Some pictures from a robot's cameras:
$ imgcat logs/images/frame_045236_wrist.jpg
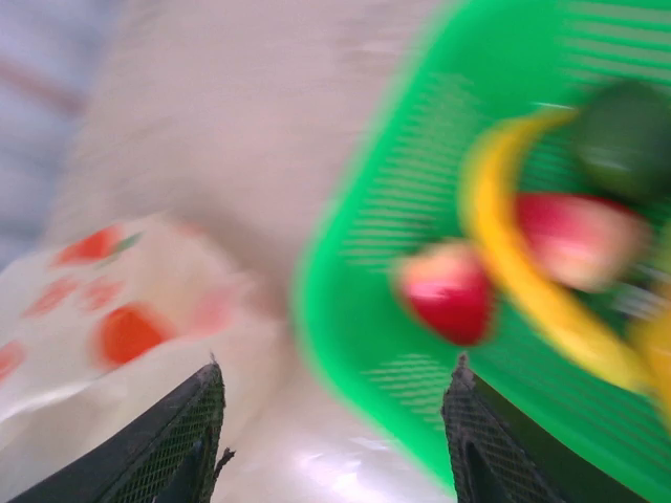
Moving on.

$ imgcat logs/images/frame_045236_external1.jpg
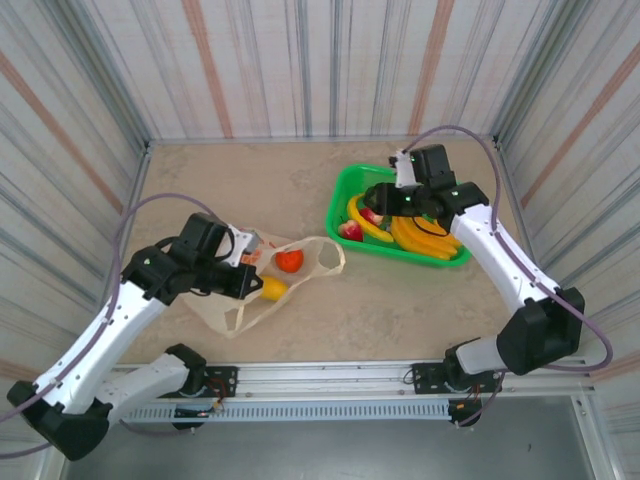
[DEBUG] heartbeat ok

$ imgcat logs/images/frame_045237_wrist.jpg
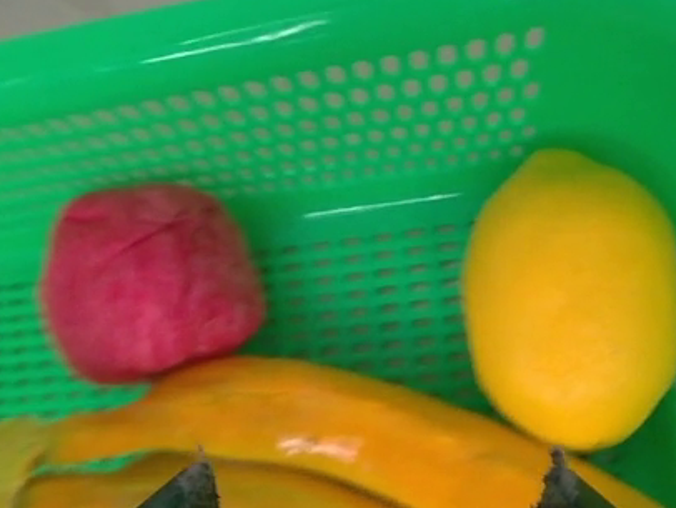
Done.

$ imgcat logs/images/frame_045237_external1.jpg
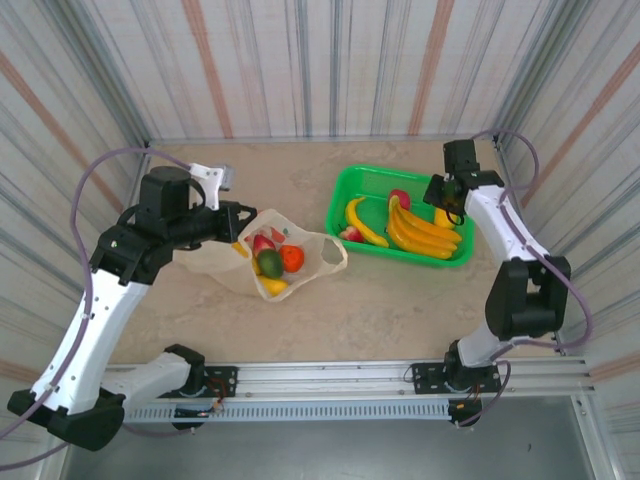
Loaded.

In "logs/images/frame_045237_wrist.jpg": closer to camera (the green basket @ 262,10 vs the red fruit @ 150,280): the green basket
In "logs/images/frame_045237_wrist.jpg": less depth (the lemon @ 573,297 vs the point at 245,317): the lemon @ 573,297
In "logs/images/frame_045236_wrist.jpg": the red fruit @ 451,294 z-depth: 26 cm
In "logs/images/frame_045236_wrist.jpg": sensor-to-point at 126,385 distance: 24 cm
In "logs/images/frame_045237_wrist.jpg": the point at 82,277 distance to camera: 20 cm
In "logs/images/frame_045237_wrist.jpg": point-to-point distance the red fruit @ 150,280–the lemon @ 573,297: 12 cm
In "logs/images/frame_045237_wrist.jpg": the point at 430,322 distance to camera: 24 cm
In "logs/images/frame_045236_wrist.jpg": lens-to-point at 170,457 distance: 7 cm
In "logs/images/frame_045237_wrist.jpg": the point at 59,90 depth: 18 cm
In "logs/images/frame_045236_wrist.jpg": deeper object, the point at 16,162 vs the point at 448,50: the point at 16,162
